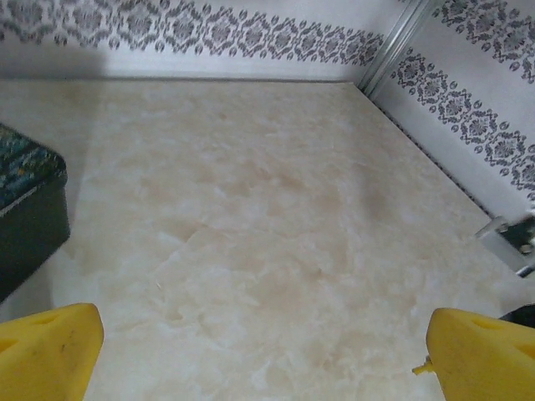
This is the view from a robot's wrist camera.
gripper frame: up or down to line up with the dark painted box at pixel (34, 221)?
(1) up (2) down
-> 2
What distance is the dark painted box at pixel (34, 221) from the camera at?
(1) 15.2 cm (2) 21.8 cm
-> 2
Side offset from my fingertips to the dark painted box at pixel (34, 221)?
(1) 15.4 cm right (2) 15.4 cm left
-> 2
